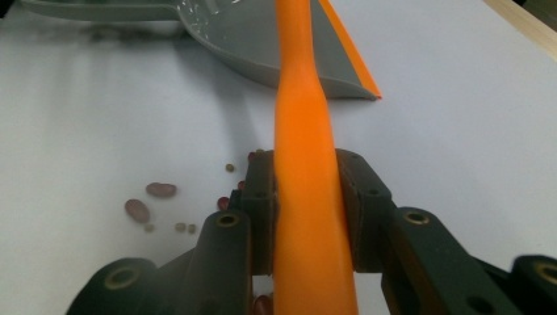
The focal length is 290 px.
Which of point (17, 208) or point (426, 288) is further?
point (17, 208)

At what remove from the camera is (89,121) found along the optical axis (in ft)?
0.610

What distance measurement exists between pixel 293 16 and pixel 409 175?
13.0cm

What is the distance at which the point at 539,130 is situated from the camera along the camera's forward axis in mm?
216

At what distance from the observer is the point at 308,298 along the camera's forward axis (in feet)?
0.216

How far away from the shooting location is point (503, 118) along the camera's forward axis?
0.221m

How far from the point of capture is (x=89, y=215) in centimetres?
14.8

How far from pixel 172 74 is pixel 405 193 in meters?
0.187

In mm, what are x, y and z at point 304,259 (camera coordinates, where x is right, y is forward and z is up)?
(6, 71, -26)

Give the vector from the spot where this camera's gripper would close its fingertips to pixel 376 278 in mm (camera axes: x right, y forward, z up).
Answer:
(37, 21, -51)

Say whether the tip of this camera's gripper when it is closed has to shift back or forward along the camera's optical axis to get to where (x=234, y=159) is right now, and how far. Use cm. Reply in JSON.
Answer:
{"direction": "forward", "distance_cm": 6.5}

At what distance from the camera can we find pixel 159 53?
234 millimetres

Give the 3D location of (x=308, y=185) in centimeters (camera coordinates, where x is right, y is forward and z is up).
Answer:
(0.9, 8.2, -0.8)

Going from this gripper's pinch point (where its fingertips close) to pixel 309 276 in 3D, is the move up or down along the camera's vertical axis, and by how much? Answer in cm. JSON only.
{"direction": "down", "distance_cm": 2.2}

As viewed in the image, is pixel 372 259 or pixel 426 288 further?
pixel 372 259

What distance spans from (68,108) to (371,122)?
20.9 centimetres

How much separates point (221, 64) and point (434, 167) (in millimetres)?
175

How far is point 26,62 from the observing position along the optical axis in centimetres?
21.5

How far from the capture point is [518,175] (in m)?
0.188

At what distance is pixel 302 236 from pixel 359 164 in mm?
31

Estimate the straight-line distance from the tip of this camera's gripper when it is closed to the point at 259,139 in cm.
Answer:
8.1

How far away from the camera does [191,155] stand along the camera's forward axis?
176mm

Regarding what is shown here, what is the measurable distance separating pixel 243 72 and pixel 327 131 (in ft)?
0.454

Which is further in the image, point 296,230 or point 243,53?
point 243,53

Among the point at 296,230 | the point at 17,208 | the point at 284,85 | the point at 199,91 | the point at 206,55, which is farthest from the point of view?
the point at 206,55

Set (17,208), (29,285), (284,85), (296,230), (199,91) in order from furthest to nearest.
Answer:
(199,91) > (17,208) > (29,285) > (284,85) > (296,230)

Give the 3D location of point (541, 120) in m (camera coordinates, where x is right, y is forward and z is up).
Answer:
(0.208, 0.224, 0.029)
